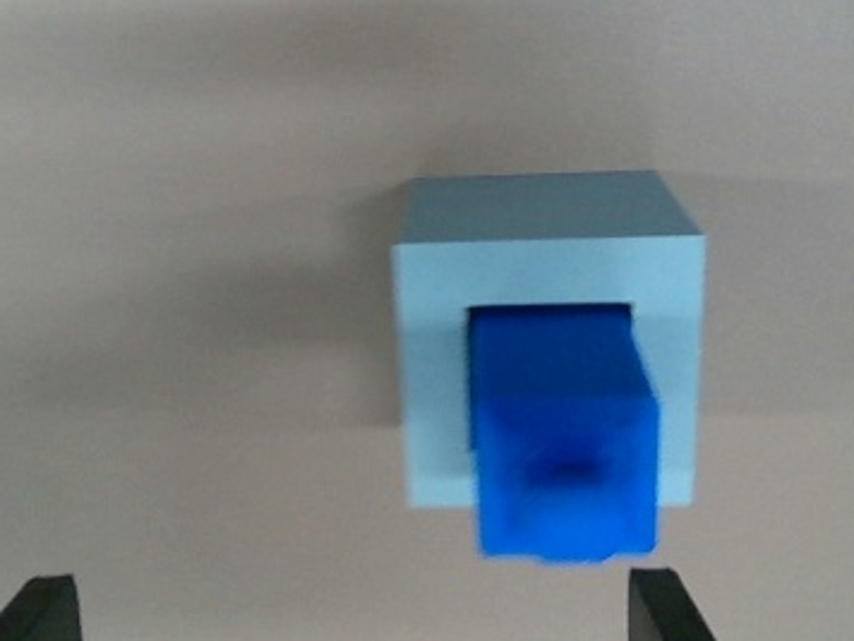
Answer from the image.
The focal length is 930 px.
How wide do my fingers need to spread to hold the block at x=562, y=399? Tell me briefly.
The width of the block at x=562, y=399 is 45 mm.
